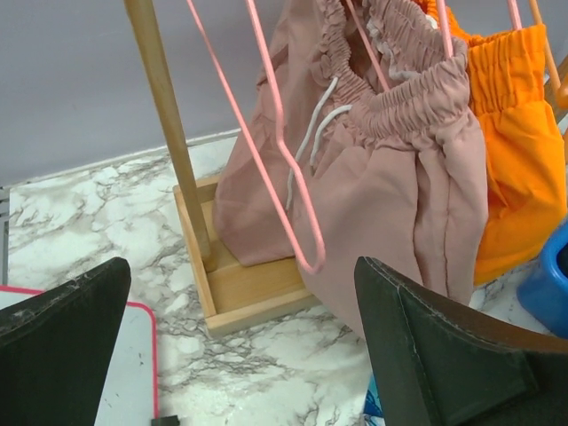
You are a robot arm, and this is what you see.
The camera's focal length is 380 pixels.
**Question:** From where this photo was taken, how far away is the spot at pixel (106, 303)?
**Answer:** 122 millimeters

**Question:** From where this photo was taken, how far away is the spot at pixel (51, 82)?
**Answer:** 537 millimeters

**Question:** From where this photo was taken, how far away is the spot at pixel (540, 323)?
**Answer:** 577 millimeters

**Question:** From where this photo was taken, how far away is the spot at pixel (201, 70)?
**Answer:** 608 millimeters

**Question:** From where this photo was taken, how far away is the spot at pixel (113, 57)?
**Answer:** 539 millimeters

